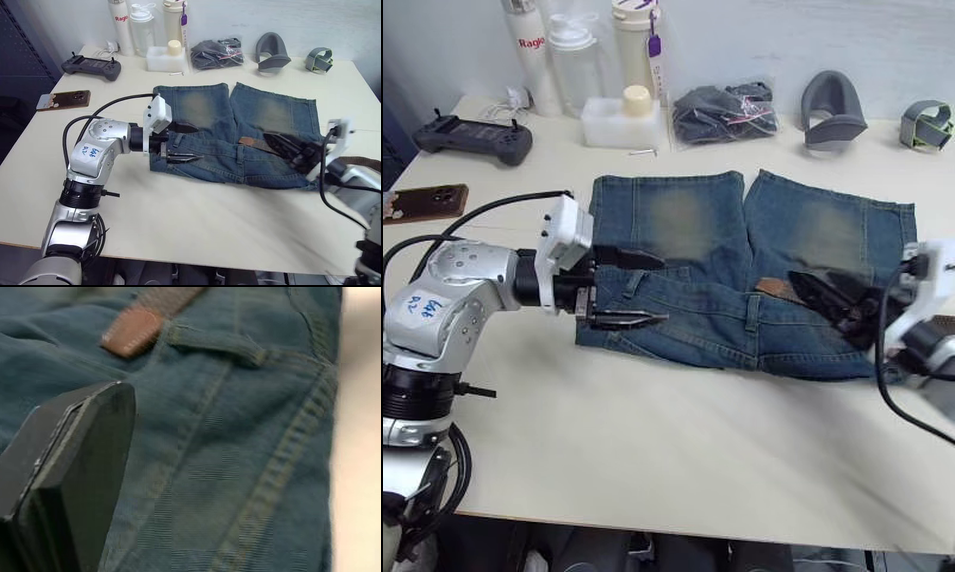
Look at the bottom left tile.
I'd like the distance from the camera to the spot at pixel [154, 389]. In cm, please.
It's roughly 23.9 centimeters from the lens.
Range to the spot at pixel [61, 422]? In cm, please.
It's about 7.4 centimeters away.
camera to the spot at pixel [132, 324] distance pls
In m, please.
Approximately 0.276 meters.
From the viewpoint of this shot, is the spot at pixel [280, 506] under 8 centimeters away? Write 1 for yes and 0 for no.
0
